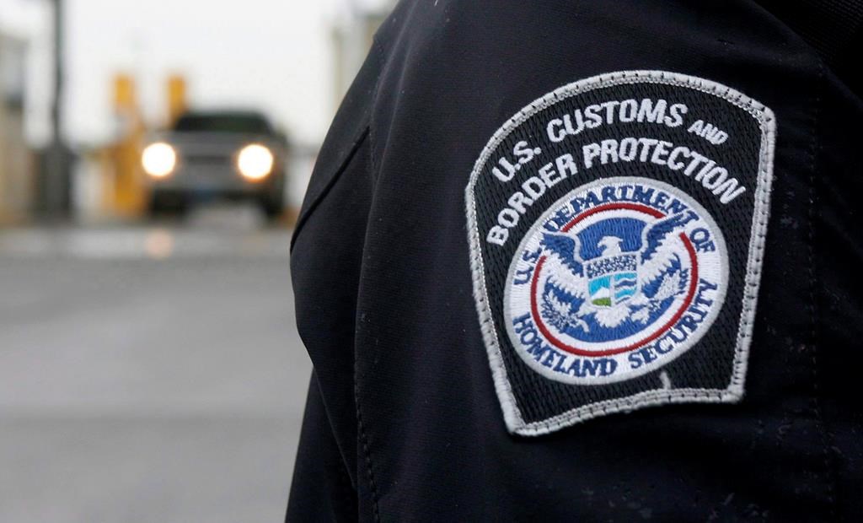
Q1. How wide do my fingers need to spread to hold the circular seal near column 614, row 281?
A: 0.141 meters B: 0.050 meters C: 0.100 meters D: 0.071 meters
A1. D

Q2. check: width of the shield-shaped patch near column 619, row 247 < 0.06 meters?
A: No B: Yes
A2. A

